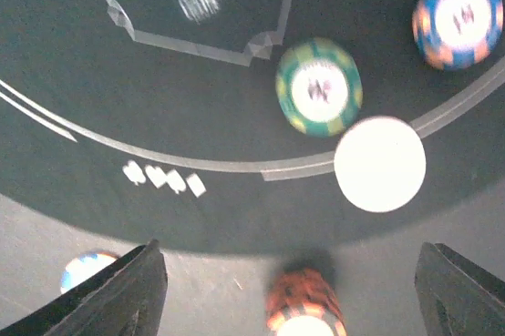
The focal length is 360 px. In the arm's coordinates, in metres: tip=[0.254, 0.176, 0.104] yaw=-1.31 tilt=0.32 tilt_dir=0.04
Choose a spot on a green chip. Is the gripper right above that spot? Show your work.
Green chip: pixel (320, 86)
Spot straight below the gripper: (276, 176)
Gap right in the image ≈ 0.020 m
Gap up in the image ≈ 0.047 m
Image right, in the arm's axes = (cos(yaw), sin(yaw)) = (cos(-1.31), sin(-1.31)) = (0.258, -0.966)
Image up, in the arm's axes = (-sin(yaw), cos(yaw)) = (0.966, 0.258)
Move = gap right × image right + gap up × image up = 0.020 × (0.258, -0.966) + 0.047 × (0.966, 0.258) = (0.051, -0.007) m
Target = tip + move = (0.254, 0.176) + (0.051, -0.007) = (0.305, 0.169) m
Distance to move = √(0.051² + (-0.007)²) = 0.051 m
Lined up (within 0.02 m)? 0.051 ≥ 0.02, so no
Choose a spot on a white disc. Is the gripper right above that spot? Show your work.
White disc: pixel (380, 163)
Spot straight below the gripper: (276, 176)
Gap right in the image ≈ 0.055 m
Gap up in the image ≈ 0.007 m
Image right, in the arm's axes = (cos(yaw), sin(yaw)) = (cos(-1.31), sin(-1.31)) = (0.258, -0.966)
Image up, in the arm's axes = (-sin(yaw), cos(yaw)) = (0.966, 0.258)
Move = gap right × image right + gap up × image up = 0.055 × (0.258, -0.966) + 0.007 × (0.966, 0.258) = (0.021, -0.051) m
Target = tip + move = (0.254, 0.176) + (0.021, -0.051) = (0.275, 0.125) m
Distance to move = √(0.021² + (-0.051)²) = 0.055 m
Lined up (within 0.02 m)? 0.055 ≥ 0.02, so no
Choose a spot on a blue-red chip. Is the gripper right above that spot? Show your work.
Blue-red chip: pixel (458, 18)
Spot straight below the gripper: (276, 176)
Gap right in the image ≈ 0.087 m
Gap up in the image ≈ 0.079 m
Image right, in the arm's axes = (cos(yaw), sin(yaw)) = (cos(-1.31), sin(-1.31)) = (0.258, -0.966)
Image up, in the arm's axes = (-sin(yaw), cos(yaw)) = (0.966, 0.258)
Move = gap right × image right + gap up × image up = 0.087 × (0.258, -0.966) + 0.079 × (0.966, 0.258) = (0.099, -0.064) m
Target = tip + move = (0.254, 0.176) + (0.099, -0.064) = (0.353, 0.112) m
Distance to move = √(0.099² + (-0.064)²) = 0.118 m
Lined up (within 0.02 m)? 0.118 ≥ 0.02, so no
